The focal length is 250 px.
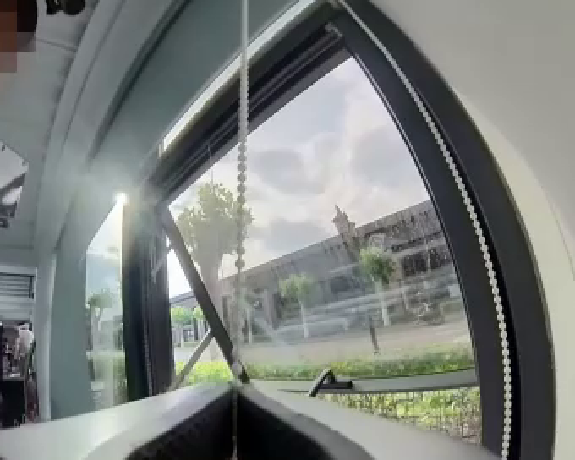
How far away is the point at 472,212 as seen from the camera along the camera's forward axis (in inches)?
10.23

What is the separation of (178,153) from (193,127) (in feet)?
0.319

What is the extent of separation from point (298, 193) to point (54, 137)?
5.993ft

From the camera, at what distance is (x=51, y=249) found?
230.5cm

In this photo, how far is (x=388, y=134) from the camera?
0.544 metres

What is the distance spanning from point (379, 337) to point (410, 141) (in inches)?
18.97

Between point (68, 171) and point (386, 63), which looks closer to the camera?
point (386, 63)

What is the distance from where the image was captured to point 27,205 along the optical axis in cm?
189.7

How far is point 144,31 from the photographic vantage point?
0.882m

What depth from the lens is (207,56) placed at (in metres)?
0.656

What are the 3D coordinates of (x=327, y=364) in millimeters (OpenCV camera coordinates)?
(123, 377, 673)

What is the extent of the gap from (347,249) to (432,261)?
0.197m

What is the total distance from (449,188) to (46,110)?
2.188m

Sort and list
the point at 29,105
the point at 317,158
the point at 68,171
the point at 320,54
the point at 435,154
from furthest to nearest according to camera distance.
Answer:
the point at 68,171 > the point at 29,105 > the point at 317,158 > the point at 320,54 > the point at 435,154

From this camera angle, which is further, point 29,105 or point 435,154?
point 29,105

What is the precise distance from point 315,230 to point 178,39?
0.878 meters

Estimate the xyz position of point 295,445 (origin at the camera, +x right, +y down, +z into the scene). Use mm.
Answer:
(5, 67, 65)

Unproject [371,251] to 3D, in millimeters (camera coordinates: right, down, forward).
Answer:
(200, 48, 612)

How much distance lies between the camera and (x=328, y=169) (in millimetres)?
614

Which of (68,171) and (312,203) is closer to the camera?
(312,203)

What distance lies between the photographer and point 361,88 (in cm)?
55.1

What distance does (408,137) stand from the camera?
0.319 meters

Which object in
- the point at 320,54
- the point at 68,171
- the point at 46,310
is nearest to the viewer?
the point at 320,54
